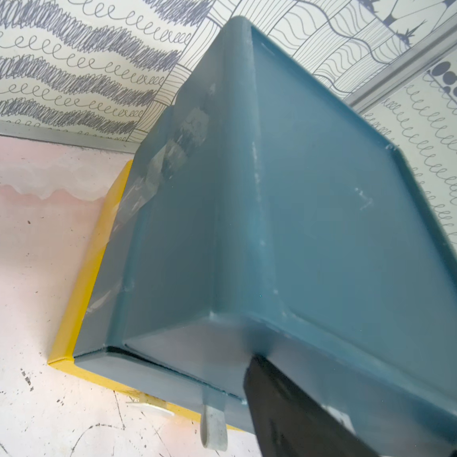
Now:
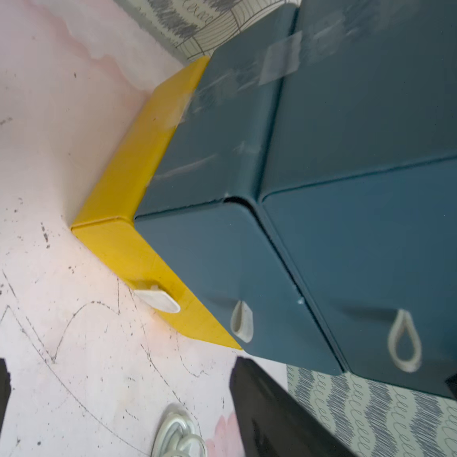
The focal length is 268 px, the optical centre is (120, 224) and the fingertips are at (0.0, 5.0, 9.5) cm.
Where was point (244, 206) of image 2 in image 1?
[120, 352]
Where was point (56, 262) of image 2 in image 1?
[43, 401]
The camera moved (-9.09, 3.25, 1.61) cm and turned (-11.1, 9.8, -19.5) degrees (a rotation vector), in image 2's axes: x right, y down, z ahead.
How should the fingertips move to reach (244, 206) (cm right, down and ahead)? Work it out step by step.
In image 1: (120, 352)
Lens distortion: small
Without the rotation = (120, 352) rotated by (11.1, -9.8, 19.5) degrees = (43, 282)
Disparity in x = 43 − 244 = -201 px
Pixels from centre = 43 − 120 = -77 px
Depth = (focal length × move right − pixels from centre × move ahead) ÷ disparity = (268 × (-9.09) − (-77) × 1.61) ÷ (-201) = (-2436.12 − (-123.97)) ÷ (-201) = -2312.15 ÷ (-201) = 11.5 cm
Right of the camera = (x − centre x) × depth ÷ focal length = (244 − 120) × 11.5 ÷ 268 = 5.3 cm
Down from the camera = (y − centre y) × depth ÷ focal length = (206 − 224) × 11.5 ÷ 268 = -0.8 cm
From the fingertips = (right, down, depth) − fingertips = (5.3, -0.8, 11.5) − (0.0, 5.0, 9.5) = (5.3, -5.8, 2.0) cm
Would closing now pinch that exact spot? no
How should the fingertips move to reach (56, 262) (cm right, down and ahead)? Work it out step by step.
In image 1: (43, 401)
Lens distortion: small
Without the rotation = (43, 401) rotated by (11.1, -9.8, 19.5) degrees = (-46, 304)
Disparity in x = -46 − 56 = -102 px
Pixels from centre = -46 − 120 = -166 px
Depth = (focal length × move right − pixels from centre × move ahead) ÷ disparity = (268 × (-9.09) − (-166) × 1.61) ÷ (-102) = (-2436.12 − (-267.26)) ÷ (-102) = -2168.86 ÷ (-102) = 21.3 cm
Right of the camera ≈ -5.1 cm
Down from the camera ≈ 2.8 cm
From the fingertips = (right, down, depth) − fingertips = (-5.1, 2.8, 21.3) − (0.0, 5.0, 9.5) = (-5.1, -2.2, 11.8) cm
Would closing now pinch that exact spot? no
